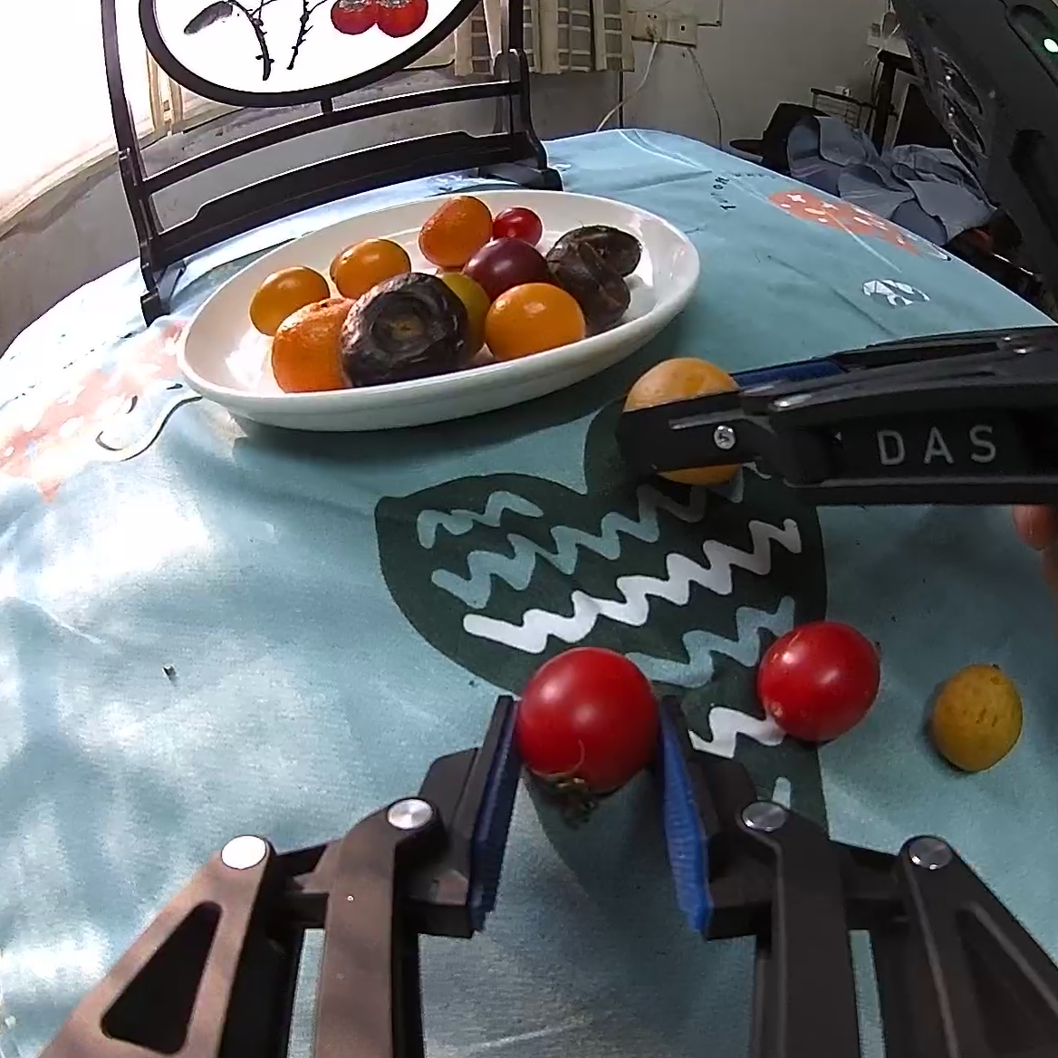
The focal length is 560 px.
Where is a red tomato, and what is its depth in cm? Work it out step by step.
Pixel: (587, 719)
Edge pixels: (532, 777), (640, 669)
Span in the image = √((640 − 532)² + (777 − 669)²) = 153 px
Real span ≈ 3.1 cm
Depth = focal length × real span ÷ span in the image = 560 × 3.1 ÷ 153 = 11.3 cm
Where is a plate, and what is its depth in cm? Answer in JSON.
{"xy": [440, 407], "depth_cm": 16.8}
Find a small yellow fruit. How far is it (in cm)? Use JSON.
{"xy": [976, 716], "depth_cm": 10.9}
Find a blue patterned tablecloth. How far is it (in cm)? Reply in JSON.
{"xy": [177, 583], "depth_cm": 15.0}
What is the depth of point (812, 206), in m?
0.386
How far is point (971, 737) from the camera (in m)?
0.109
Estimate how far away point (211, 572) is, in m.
0.153
